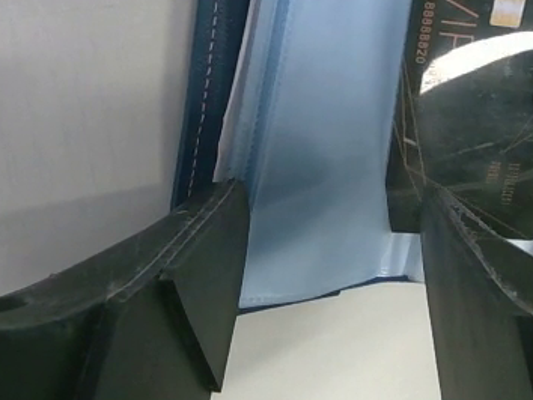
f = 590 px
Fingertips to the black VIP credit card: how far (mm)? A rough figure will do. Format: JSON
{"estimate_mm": 65}
